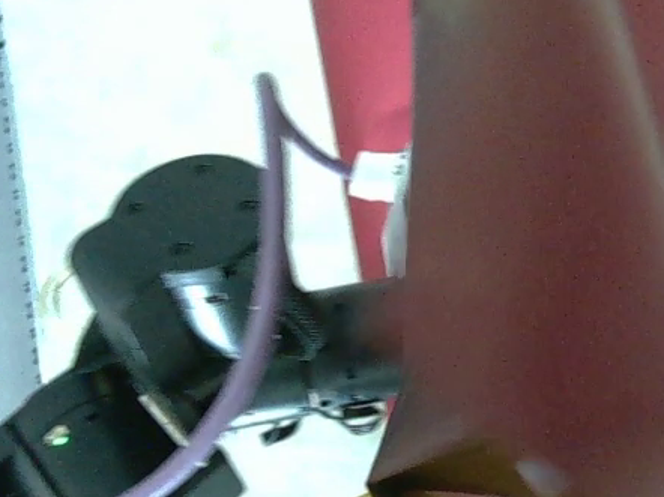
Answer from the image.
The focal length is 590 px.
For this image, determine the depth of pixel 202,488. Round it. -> As far as I can tell, pixel 202,488 is 22 cm from the camera.
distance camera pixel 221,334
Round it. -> The estimated depth of pixel 221,334 from the camera is 20 cm.
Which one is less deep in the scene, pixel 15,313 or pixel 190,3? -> In the depth comparison of pixel 15,313 and pixel 190,3, the closer one is pixel 190,3.
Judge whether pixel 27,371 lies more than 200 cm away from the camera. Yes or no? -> No
